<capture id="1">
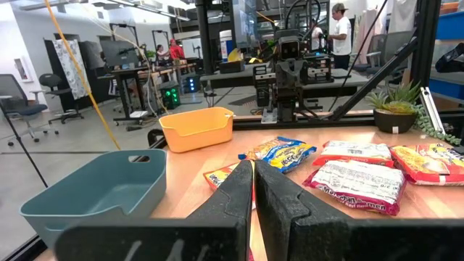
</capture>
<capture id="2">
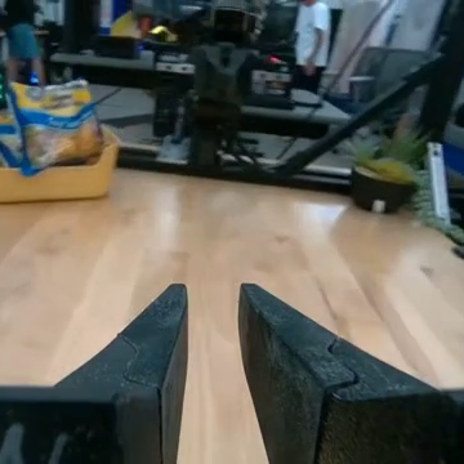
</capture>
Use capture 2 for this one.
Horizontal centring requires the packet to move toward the right.
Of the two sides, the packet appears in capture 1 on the right.
